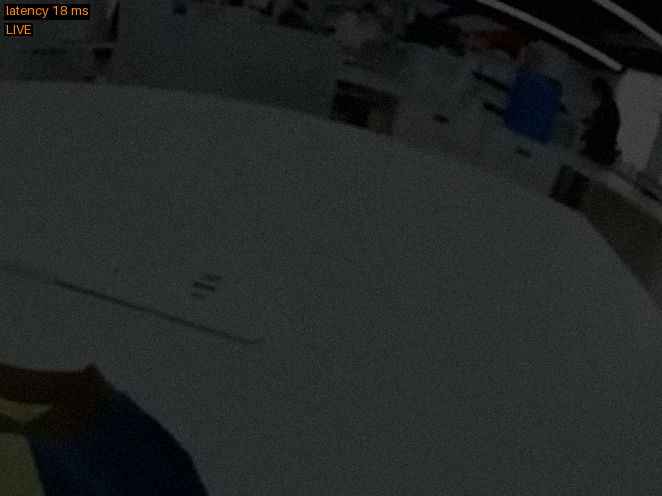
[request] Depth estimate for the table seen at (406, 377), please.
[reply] 21.7 cm
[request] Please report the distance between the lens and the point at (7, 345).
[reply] 16.0 cm
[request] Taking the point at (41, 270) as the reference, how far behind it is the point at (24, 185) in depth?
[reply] 9.6 cm
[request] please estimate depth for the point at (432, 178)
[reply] 58.4 cm
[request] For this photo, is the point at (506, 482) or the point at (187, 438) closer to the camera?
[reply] the point at (187, 438)
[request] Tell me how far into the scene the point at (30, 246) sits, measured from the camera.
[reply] 23.2 cm
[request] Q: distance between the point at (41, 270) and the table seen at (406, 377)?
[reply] 20.4 cm
